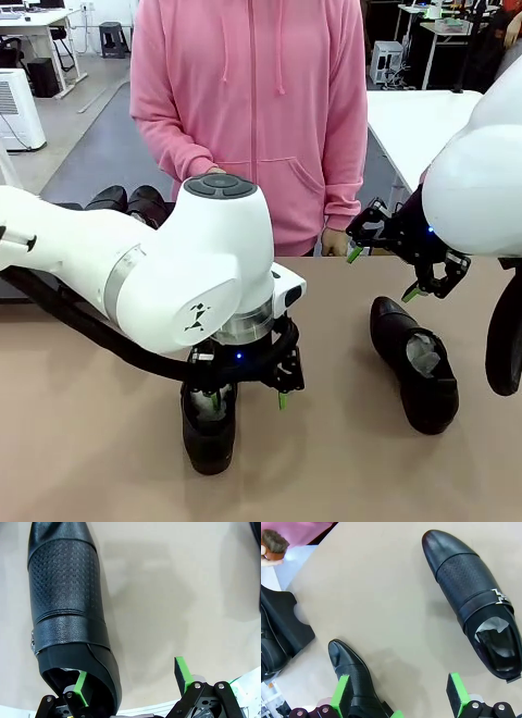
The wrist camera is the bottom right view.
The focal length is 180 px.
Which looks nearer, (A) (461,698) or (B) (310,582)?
(A) (461,698)

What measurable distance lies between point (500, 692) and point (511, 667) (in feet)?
0.428

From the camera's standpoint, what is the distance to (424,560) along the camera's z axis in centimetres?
31.3

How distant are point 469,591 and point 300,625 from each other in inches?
16.63

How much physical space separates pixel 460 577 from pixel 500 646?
116 millimetres

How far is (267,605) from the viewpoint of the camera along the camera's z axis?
39.3 centimetres

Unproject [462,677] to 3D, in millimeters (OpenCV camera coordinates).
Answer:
(143, 115, 327)

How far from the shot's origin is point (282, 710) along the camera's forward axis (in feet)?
7.582

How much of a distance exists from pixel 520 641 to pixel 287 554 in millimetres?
2255

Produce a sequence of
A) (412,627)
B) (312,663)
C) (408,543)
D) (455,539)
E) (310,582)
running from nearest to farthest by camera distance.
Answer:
(455,539) → (408,543) → (412,627) → (310,582) → (312,663)

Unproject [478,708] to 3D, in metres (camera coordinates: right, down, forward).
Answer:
(0.050, 0.051, 0.086)

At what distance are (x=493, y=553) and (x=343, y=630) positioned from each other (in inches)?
14.43

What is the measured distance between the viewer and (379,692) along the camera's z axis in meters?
0.423

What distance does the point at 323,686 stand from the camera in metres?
0.513

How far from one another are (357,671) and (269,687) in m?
3.053

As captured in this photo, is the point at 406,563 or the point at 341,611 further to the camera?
the point at 341,611

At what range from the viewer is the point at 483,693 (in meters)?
0.314

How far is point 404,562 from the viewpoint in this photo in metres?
0.329

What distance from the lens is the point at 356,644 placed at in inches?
16.45

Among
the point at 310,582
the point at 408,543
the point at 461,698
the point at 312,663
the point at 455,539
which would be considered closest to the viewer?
the point at 461,698

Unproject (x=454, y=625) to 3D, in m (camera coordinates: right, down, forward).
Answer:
(0.115, 0.009, 0.315)

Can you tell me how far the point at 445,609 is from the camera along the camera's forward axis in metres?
0.316
